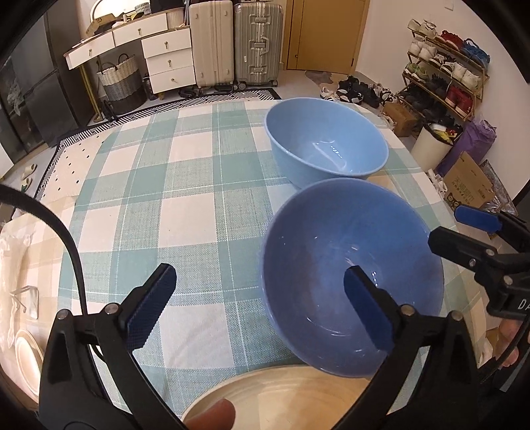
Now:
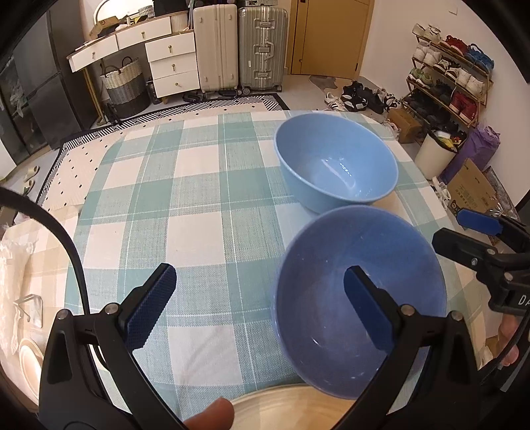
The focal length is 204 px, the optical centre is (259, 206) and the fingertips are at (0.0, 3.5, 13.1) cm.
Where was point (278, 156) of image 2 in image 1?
[269, 137]
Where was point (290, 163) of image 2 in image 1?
[280, 141]
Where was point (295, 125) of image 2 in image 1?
[286, 108]
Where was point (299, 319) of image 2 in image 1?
[292, 295]
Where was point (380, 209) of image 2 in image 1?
[370, 183]
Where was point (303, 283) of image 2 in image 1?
[294, 259]
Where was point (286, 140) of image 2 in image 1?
[277, 122]
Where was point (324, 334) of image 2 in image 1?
[318, 313]
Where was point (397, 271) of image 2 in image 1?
[393, 258]
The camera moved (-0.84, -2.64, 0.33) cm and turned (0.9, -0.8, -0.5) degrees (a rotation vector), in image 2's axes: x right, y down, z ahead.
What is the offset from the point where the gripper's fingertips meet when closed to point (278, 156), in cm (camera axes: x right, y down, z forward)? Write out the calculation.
In image 1: (269, 137)
Lens distortion: too large to triangulate
Depth by eye ~ 25.6 cm
Right of the camera = (x - centre x) * depth / focal length = (278 - 259) * 25.6 / 204 = 2.4 cm
Down from the camera = (y - centre y) * depth / focal length = (156 - 206) * 25.6 / 204 = -6.3 cm
From the fingertips = (right, down, depth) - fingertips = (2.4, -6.3, 25.6) - (0.0, 3.5, 13.1) = (2.4, -9.8, 12.5) cm
Between the fingers? no
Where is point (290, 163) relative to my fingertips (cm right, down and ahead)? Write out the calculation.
In image 1: (280, 141)
Lens distortion: too large to triangulate
Depth by eye ~ 33.7 cm
Right of the camera = (x - centre x) * depth / focal length = (290 - 259) * 33.7 / 204 = 5.1 cm
Down from the camera = (y - centre y) * depth / focal length = (163 - 206) * 33.7 / 204 = -7.1 cm
From the fingertips = (right, down, depth) - fingertips = (5.1, -7.1, 33.7) - (0.0, 3.5, 13.1) = (5.1, -10.6, 20.6) cm
Between the fingers? no
